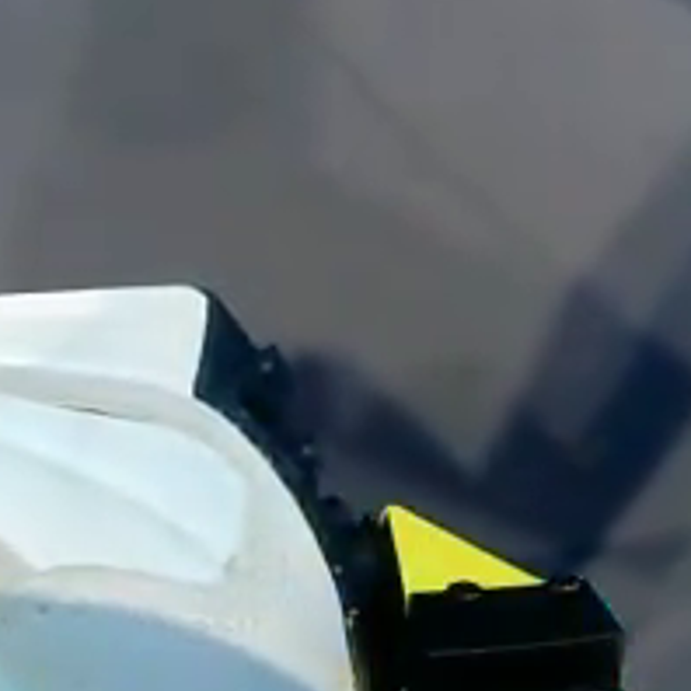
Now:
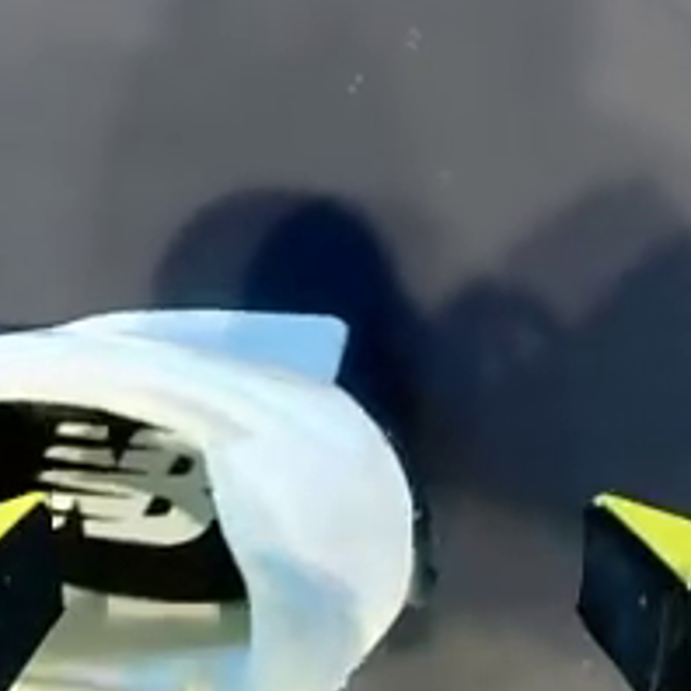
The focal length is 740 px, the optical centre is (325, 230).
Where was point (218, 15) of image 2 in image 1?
[93, 125]
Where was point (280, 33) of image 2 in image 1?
[131, 135]
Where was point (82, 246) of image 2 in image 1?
[13, 267]
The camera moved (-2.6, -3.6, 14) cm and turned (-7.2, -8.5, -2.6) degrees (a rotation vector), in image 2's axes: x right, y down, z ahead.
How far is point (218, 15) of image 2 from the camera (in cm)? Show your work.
Match in image 1: (93, 125)
Lens distortion: too large to triangulate
Estimated depth ≈ 22.1 cm
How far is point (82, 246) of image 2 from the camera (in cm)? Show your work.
Match in image 1: (13, 267)
Lens distortion: too large to triangulate
Estimated depth ≈ 21.4 cm
